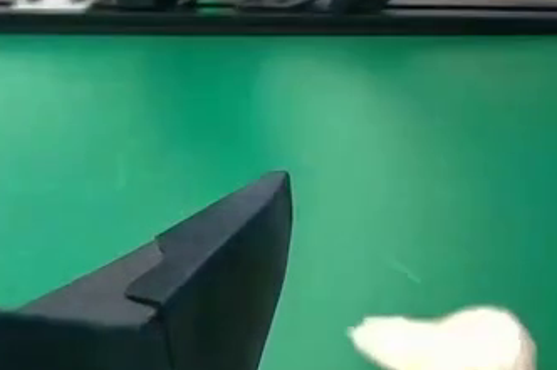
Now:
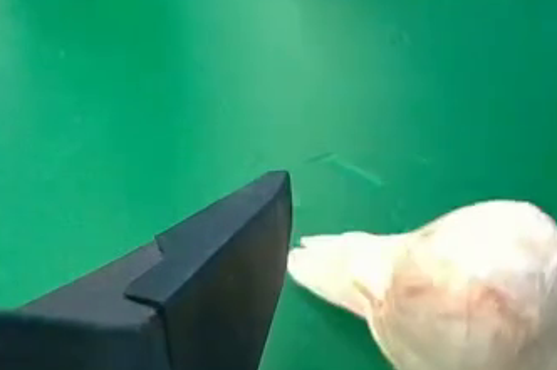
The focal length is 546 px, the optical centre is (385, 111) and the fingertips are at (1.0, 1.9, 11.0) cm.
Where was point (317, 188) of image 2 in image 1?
[373, 280]
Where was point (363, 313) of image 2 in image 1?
out of view
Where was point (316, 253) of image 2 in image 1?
[370, 333]
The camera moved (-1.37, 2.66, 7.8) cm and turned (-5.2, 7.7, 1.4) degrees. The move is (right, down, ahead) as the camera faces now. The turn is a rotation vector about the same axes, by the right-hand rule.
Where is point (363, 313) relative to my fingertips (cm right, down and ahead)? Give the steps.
In image 1: out of view, so can't triangulate
Depth ≈ 12.2 cm
Right of the camera = (x - centre x) × depth / focal length = (363 - 385) × 12.2 / 546 = -0.5 cm
Down from the camera = (y - centre y) × depth / focal length = (313 - 111) × 12.2 / 546 = 4.5 cm
Offset = (right, down, depth) - fingertips = (-0.5, 4.5, 12.2) - (1.0, 1.9, 11.0) = (-1.5, 2.6, 1.2) cm
Between the fingers? no
